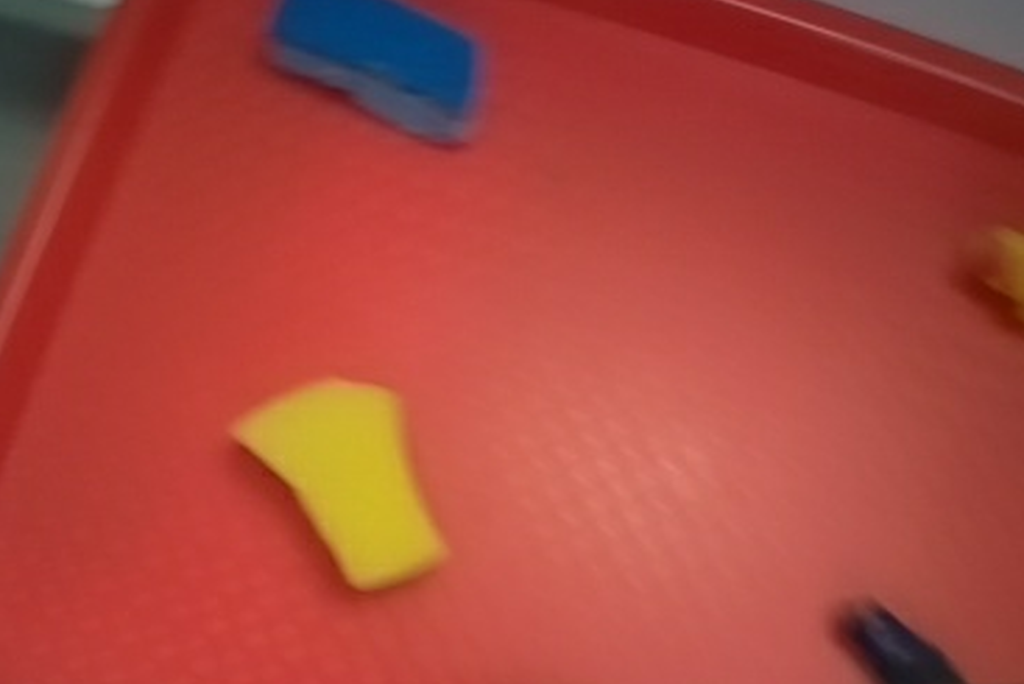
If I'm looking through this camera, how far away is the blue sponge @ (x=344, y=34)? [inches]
10.7 in
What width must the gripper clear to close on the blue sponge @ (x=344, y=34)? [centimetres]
3.2 cm
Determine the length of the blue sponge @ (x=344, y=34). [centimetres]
6.7 cm
